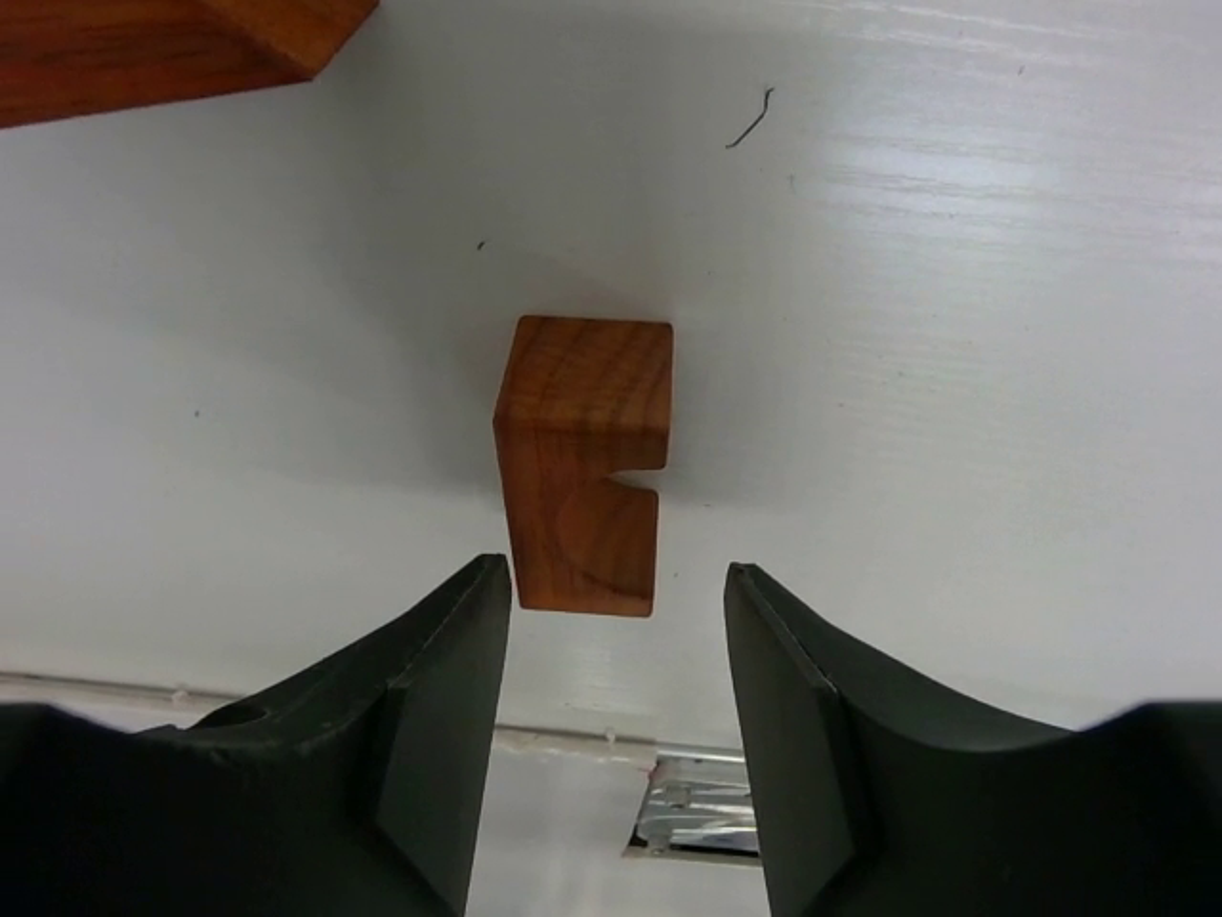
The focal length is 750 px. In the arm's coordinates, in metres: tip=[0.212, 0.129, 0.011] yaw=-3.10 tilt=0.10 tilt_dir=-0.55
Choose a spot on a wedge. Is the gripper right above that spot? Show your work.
Wedge: at (155, 46)
Where the gripper would land: (613, 554)
Gap right in the image ~ -0.050 m
Gap up in the image ~ 0.095 m
Image right, in the arm's axes = (cos(yaw), sin(yaw)) = (cos(-3.10), sin(-3.10)) = (-0.999, -0.042)
Image up, in the arm's axes = (-sin(yaw), cos(yaw)) = (0.042, -0.999)
Move = gap right * image right + gap up * image up = -0.050 * (-0.999, -0.042) + 0.095 * (0.042, -0.999) = (0.054, -0.093) m
New position = tip + move = (0.212, 0.129) + (0.054, -0.093) = (0.266, 0.036) m
Length of the move = sqrt(0.054**2 + (-0.093)**2) = 0.108 m
Lined up (within 0.02 m)? 0.108 >= 0.02, so no
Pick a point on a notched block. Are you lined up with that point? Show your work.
Notched block: at (583, 469)
Where the gripper would land: (613, 554)
Gap right in the image ~ -0.005 m
Gap up in the image ~ 0.027 m
Image right, in the arm's axes = (cos(yaw), sin(yaw)) = (cos(-3.10), sin(-3.10)) = (-0.999, -0.042)
Image up, in the arm's axes = (-sin(yaw), cos(yaw)) = (0.042, -0.999)
Move = gap right * image right + gap up * image up = -0.005 * (-0.999, -0.042) + 0.027 * (0.042, -0.999) = (0.006, -0.027) m
New position = tip + move = (0.212, 0.129) + (0.006, -0.027) = (0.218, 0.102) m
Length of the move = sqrt(0.006**2 + (-0.027)**2) = 0.028 m
Lined up (within 0.02 m)? 0.028 >= 0.02, so no
